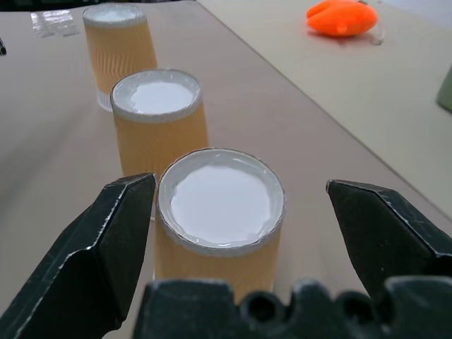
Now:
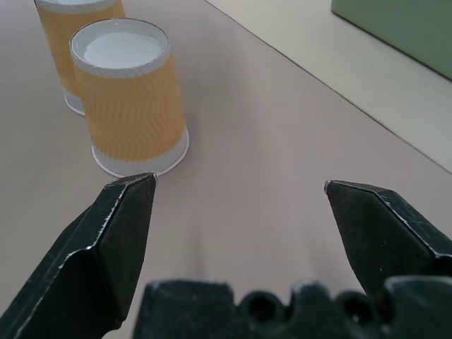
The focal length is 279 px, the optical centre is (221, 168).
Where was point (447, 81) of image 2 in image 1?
out of view
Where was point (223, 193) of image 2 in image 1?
out of view
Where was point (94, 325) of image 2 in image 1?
on the gripper
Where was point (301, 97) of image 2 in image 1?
hidden
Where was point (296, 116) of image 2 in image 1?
hidden
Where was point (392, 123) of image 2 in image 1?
out of view
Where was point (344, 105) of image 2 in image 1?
out of view
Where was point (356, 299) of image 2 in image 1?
on the gripper
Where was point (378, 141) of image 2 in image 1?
out of view
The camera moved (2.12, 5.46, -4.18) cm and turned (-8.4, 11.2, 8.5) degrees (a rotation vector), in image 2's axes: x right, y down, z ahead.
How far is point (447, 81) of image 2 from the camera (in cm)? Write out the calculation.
In image 1: out of view, so can't triangulate
Depth by eye ≈ 32.0 cm
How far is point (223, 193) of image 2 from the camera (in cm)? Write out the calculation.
In image 1: out of view, so can't triangulate
Depth by eye ≈ 20.5 cm
